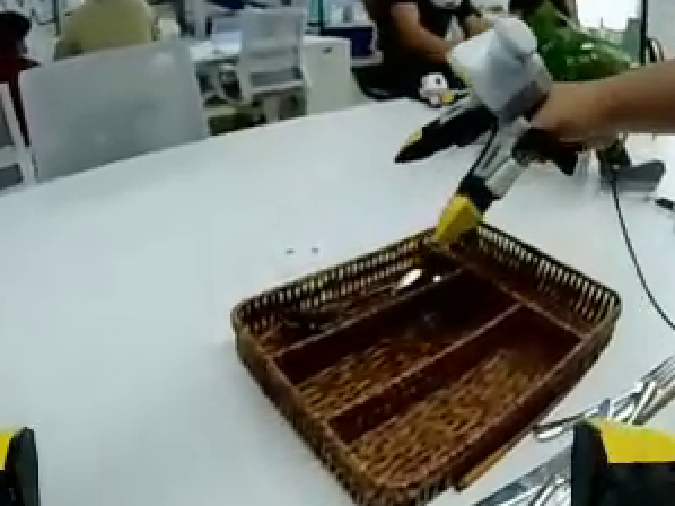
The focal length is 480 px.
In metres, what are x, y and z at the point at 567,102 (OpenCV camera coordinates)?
(0.202, -0.125, 0.364)

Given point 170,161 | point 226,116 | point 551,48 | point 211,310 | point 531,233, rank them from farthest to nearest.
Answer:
point 226,116, point 170,161, point 551,48, point 531,233, point 211,310

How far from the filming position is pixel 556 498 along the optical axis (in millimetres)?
316

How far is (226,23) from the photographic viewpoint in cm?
479.7

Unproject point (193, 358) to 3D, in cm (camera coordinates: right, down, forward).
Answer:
(-14.5, 10.8, 46.0)

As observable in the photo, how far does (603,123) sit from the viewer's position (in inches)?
13.74

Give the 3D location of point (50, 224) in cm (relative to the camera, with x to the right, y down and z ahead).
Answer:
(-49.3, -4.5, 71.6)

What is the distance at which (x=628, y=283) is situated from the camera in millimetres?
567

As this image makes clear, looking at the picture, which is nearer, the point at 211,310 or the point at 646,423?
the point at 646,423

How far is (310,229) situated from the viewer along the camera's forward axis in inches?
27.43

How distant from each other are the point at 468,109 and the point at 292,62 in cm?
270.9

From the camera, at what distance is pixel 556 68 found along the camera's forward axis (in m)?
0.741

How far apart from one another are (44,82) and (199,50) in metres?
2.287

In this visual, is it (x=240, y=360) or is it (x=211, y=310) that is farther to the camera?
(x=211, y=310)

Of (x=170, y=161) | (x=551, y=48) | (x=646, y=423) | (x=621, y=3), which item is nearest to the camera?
(x=646, y=423)

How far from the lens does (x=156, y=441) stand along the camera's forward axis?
14.35 inches

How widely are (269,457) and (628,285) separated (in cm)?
50.6

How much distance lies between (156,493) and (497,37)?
45.7 centimetres

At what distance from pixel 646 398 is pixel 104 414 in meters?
0.527

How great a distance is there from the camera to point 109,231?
69.2cm

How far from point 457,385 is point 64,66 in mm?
1075

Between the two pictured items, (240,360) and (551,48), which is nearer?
(240,360)

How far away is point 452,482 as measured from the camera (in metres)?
0.333
